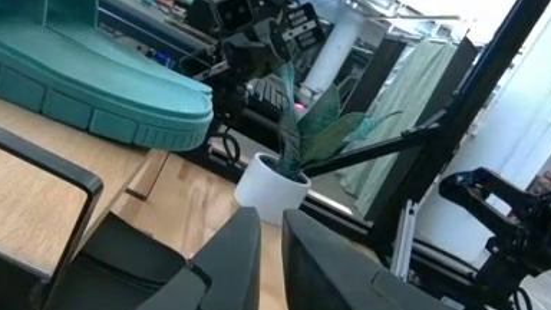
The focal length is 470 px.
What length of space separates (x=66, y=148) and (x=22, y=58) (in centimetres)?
5.5

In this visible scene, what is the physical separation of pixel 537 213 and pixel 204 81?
543 millimetres

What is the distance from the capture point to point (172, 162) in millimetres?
736

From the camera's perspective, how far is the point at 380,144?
2.543 feet

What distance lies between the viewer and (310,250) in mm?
83

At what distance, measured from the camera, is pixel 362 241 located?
0.830 metres

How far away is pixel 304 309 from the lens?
0.084 metres

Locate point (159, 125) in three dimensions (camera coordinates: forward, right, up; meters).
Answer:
(0.274, -0.070, 0.018)

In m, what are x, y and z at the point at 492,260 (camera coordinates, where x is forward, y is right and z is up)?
(0.845, 0.373, -0.182)

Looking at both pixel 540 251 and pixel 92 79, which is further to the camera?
pixel 540 251

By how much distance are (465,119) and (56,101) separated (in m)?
0.649

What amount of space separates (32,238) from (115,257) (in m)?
0.237

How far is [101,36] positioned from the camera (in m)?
0.377

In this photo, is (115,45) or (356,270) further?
(115,45)

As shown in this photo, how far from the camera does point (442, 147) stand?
2.509 feet

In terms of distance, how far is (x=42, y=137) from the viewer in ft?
0.742

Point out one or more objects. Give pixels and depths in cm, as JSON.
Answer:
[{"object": "white pot", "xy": [264, 188], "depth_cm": 68.5}]

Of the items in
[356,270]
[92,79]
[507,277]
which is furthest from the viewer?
[507,277]
